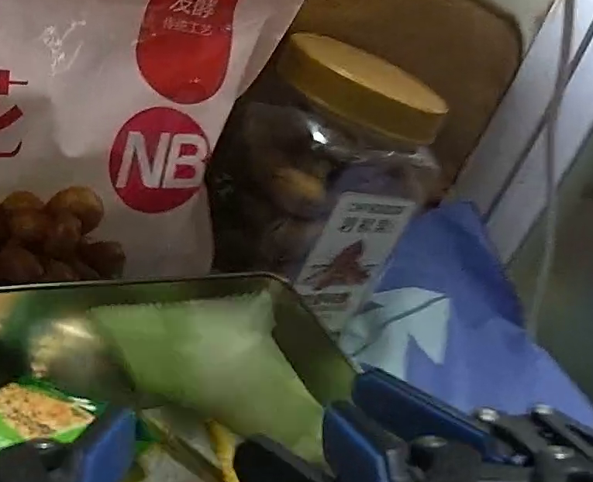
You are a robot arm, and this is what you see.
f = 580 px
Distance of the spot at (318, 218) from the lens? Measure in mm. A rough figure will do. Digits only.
282
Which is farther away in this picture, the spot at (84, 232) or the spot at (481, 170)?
spot at (481, 170)
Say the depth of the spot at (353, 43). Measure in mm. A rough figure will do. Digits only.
338
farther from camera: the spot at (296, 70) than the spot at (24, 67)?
yep
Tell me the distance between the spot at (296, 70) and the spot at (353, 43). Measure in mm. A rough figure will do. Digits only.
85
